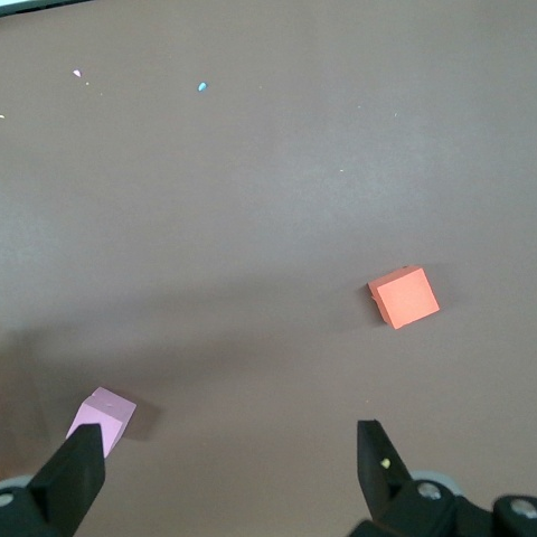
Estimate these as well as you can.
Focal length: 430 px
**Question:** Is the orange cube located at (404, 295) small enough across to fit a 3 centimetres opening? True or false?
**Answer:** False.

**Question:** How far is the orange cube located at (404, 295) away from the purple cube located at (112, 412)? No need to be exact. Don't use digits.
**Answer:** Forty-two centimetres.

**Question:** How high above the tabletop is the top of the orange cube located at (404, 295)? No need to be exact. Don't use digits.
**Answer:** Six centimetres.

